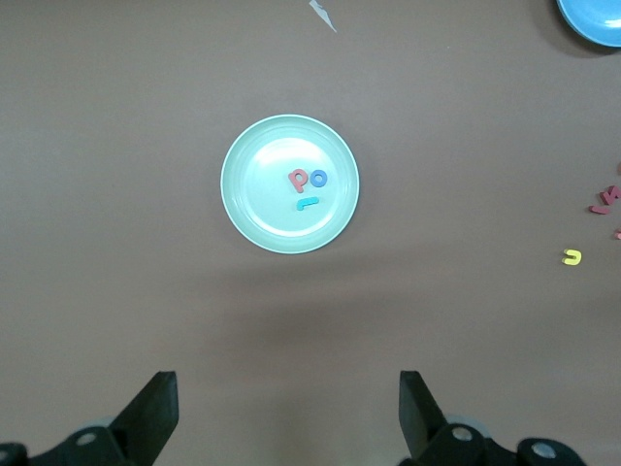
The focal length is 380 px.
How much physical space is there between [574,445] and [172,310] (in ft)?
2.317

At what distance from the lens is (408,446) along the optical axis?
5.21 inches

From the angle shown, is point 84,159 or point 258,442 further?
point 258,442

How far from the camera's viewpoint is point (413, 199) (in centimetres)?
56.7

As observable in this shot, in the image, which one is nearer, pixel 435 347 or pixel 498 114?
pixel 498 114

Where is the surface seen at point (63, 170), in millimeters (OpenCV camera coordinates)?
(-374, -100, 557)

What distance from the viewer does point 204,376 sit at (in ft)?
1.998

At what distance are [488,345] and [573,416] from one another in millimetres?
199

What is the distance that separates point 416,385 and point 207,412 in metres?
0.580

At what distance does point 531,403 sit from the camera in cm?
61.9

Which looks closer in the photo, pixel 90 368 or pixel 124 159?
pixel 124 159

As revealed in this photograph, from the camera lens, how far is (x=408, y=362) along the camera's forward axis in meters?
0.607

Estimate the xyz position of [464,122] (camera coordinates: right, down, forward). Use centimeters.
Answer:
(22.2, -16.8, 55.0)

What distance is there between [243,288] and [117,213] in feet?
0.727

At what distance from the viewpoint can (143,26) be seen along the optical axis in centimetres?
52.7

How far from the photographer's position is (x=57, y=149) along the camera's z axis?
0.553 meters

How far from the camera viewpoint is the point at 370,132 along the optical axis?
552mm

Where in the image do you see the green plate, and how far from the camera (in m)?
[263, 214], 0.560 m
